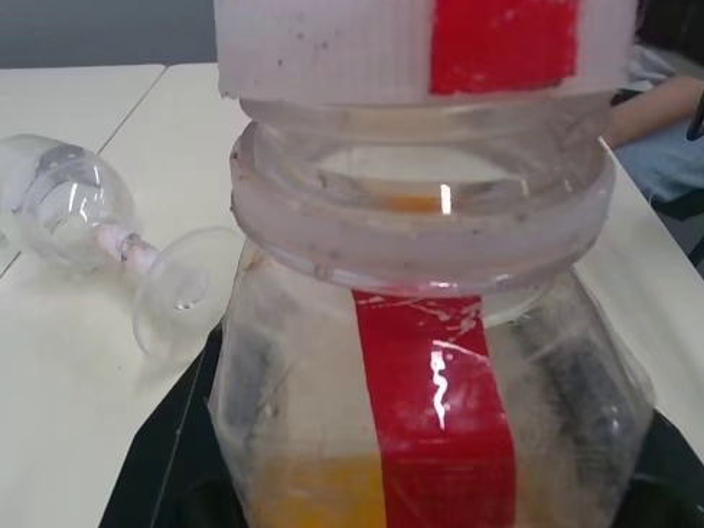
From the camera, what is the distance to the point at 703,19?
0.237 ft

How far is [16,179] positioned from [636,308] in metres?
0.332

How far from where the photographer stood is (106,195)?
304 millimetres

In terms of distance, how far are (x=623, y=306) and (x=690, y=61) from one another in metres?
0.249

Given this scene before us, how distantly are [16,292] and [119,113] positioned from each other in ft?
0.827

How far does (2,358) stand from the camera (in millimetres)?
280

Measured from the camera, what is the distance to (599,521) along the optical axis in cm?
6.2

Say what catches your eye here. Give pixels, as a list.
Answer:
- wine glass (91,214)

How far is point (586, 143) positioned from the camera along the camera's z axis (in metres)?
0.061

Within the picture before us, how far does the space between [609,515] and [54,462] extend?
236 millimetres

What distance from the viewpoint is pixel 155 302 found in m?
0.292

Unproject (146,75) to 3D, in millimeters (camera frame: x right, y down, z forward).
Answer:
(-215, -198, 592)

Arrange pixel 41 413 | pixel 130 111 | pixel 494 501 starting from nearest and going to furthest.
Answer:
pixel 494 501 < pixel 41 413 < pixel 130 111

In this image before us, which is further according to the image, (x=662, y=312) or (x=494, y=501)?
(x=662, y=312)

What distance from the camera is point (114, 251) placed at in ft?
0.962

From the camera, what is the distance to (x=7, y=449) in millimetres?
239

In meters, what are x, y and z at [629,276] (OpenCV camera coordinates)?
(0.155, 0.007, 0.320)

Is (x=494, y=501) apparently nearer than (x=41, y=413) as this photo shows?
Yes
